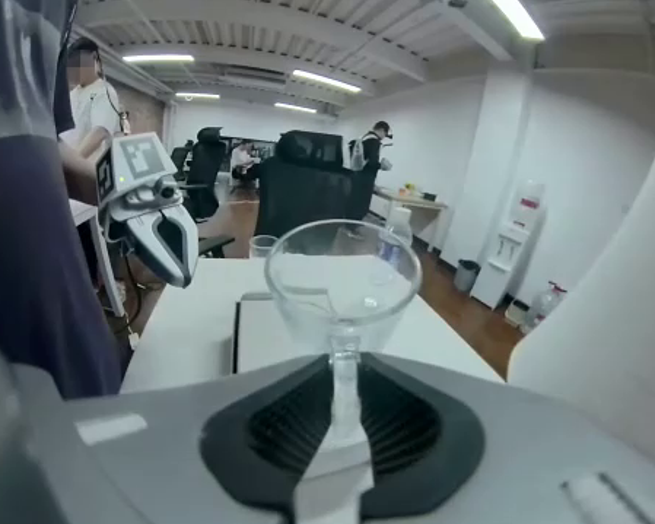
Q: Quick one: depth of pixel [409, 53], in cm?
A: 240.3 centimeters
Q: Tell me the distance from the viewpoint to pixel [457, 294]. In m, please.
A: 2.097 meters
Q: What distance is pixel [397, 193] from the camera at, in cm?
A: 281.3 centimeters
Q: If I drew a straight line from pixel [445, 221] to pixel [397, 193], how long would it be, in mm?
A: 784 millimeters
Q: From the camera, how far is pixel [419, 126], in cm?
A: 299.6 centimeters
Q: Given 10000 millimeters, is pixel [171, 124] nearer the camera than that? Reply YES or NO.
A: YES
